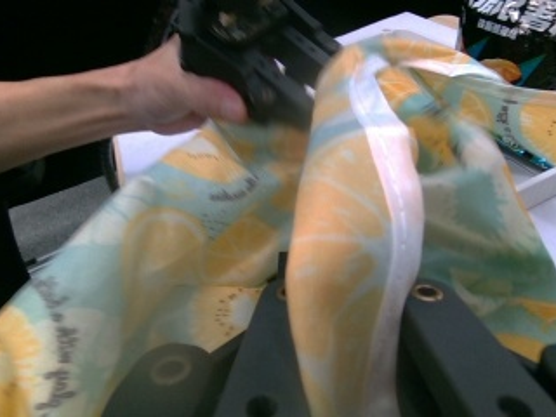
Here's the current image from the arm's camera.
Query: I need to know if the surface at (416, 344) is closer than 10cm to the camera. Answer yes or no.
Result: Yes
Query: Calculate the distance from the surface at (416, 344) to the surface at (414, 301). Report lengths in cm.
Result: 0.9cm
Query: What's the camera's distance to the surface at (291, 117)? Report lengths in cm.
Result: 20.4cm
